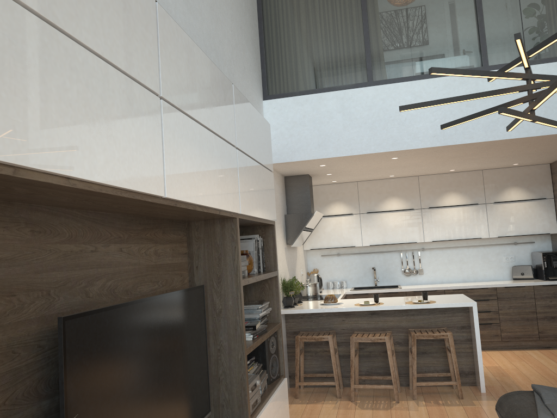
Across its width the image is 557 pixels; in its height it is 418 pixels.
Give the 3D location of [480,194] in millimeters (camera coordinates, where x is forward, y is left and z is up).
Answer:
(6670, -2794, 199)

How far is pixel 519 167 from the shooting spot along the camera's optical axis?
6594mm

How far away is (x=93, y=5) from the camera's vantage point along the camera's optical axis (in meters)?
1.44

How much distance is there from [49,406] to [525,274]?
255 inches

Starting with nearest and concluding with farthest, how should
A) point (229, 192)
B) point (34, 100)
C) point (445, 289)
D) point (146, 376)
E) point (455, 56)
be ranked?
1. point (34, 100)
2. point (146, 376)
3. point (229, 192)
4. point (455, 56)
5. point (445, 289)

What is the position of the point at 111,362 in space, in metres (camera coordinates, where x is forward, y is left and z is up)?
(1.72, 0.60, -0.55)

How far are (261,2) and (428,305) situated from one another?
368 cm

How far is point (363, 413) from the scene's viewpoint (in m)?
4.24

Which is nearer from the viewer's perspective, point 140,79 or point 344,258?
point 140,79

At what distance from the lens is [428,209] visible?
22.3 feet

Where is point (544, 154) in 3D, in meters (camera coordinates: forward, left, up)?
(5.74, -3.17, 0.65)

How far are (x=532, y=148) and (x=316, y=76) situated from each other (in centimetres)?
250

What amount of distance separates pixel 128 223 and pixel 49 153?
3.38ft

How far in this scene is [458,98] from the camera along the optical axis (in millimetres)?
2368

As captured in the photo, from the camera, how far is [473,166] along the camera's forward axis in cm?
636

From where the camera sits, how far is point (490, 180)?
6657 mm

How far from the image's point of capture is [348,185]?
23.2ft

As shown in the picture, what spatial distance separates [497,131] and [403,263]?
2884mm

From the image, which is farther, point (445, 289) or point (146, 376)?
point (445, 289)

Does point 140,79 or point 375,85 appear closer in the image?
point 140,79

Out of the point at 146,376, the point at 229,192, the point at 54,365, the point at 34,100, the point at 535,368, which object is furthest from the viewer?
the point at 535,368

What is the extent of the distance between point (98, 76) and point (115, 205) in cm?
52

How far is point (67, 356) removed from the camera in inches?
58.7
